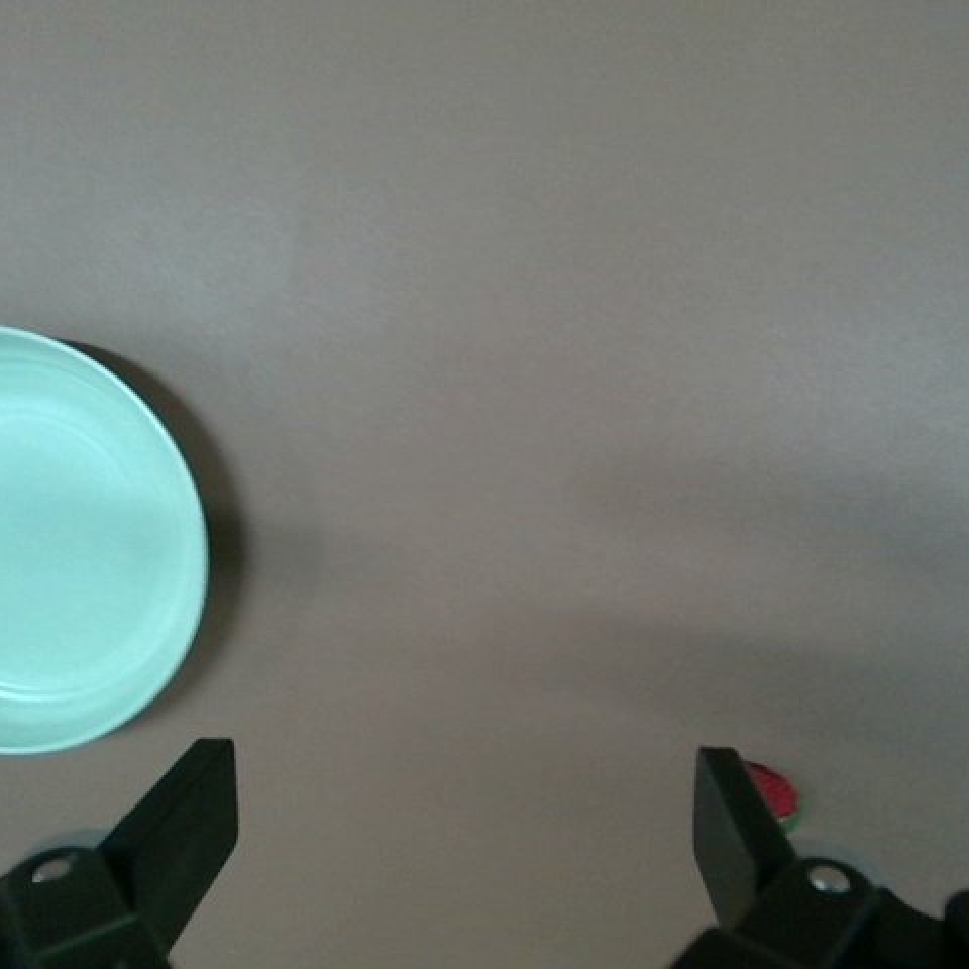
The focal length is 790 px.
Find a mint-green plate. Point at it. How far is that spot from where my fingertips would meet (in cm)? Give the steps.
Where the fingertips would meet: at (466, 789), depth ~ 16.4 cm
Mint-green plate: at (35, 546), depth ~ 37.3 cm
Ahead = object depth - fingertip depth = 37.3 - 16.4 = 20.9 cm
Right of the fingertips ~ -22.0 cm
Down from the fingertips ~ -3.7 cm
Straight-line distance = sqrt(ahead**2 + right**2 + down**2) = sqrt(20.9**2 + (-22.0)**2 + (-3.7)**2) = 30.6 cm
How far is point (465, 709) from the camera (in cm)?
38.2
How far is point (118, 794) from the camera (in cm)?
39.4
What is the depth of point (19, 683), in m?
0.380
